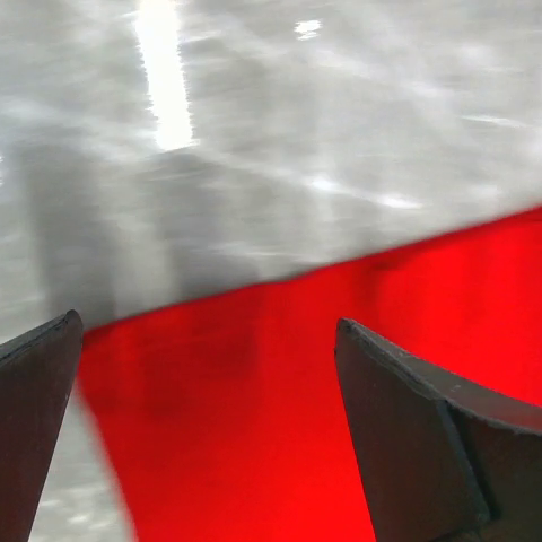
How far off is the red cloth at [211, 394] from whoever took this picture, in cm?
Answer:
~22.2cm
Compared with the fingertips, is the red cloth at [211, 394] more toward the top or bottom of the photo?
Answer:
bottom
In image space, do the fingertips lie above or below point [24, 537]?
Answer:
above
